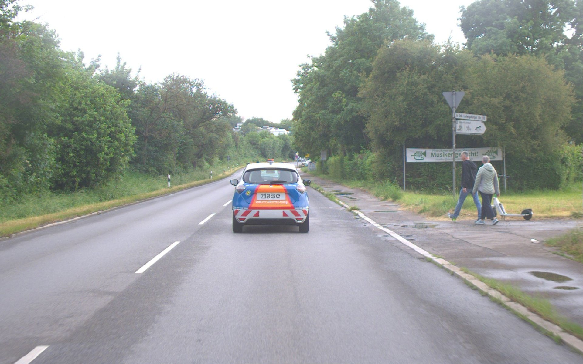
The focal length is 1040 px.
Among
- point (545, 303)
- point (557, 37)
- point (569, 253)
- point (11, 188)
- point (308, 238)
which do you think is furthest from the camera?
point (557, 37)

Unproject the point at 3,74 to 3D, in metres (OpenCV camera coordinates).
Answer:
(-10.37, -3.74, 37.77)

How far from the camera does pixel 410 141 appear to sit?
51956 mm

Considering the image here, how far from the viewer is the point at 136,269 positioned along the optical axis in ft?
48.4

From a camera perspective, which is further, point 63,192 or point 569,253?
point 63,192

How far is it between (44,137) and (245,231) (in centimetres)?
2687

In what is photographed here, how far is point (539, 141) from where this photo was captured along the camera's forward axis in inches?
2013

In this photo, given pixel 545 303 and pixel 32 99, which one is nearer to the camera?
pixel 545 303

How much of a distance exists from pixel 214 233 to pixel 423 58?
31.3 m

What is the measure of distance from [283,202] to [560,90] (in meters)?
32.5

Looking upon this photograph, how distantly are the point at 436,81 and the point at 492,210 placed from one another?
85.0 feet

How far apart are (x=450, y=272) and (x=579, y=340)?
19.9 feet

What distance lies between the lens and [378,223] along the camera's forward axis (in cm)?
2646

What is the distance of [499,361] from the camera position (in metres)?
8.09

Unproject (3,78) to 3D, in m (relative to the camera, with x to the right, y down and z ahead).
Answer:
(-10.46, -3.64, 38.00)

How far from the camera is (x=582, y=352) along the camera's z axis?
27.7ft

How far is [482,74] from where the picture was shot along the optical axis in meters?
51.7

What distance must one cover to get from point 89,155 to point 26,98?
9.32 m

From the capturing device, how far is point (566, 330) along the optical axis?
9520mm

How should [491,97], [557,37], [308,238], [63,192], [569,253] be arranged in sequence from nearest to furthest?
[569,253], [308,238], [63,192], [491,97], [557,37]

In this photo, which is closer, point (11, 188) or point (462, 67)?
point (11, 188)

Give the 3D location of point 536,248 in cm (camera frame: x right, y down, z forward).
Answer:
(410, 116, 1723)

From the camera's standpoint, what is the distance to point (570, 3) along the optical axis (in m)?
69.7
